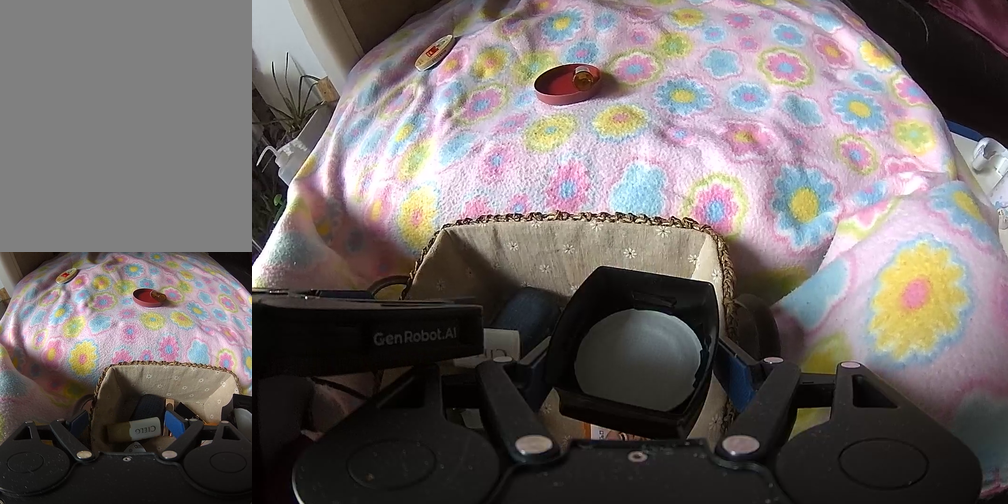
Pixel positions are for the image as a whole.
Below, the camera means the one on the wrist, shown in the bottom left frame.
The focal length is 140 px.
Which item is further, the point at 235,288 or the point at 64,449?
the point at 235,288

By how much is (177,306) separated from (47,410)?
1.104 feet

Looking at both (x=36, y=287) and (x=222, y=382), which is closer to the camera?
(x=222, y=382)

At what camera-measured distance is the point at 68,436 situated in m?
0.076

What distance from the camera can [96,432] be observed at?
0.177 metres

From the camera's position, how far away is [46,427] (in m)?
0.087

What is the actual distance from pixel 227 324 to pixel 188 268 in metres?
0.272

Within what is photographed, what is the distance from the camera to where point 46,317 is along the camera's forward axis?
0.930ft

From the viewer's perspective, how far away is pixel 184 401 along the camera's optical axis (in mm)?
269

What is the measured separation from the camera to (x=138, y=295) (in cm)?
30.4

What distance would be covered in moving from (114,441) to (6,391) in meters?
0.163

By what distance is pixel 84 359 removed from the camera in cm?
23.9

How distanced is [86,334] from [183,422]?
0.220 meters

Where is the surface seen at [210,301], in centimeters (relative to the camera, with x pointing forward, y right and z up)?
(31.6, 23.9, 21.9)

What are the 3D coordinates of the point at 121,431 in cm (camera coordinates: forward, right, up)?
(20.0, -0.7, -7.8)

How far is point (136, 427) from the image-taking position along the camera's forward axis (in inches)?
7.90

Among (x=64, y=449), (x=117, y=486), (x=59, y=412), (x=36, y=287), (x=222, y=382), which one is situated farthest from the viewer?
(x=36, y=287)
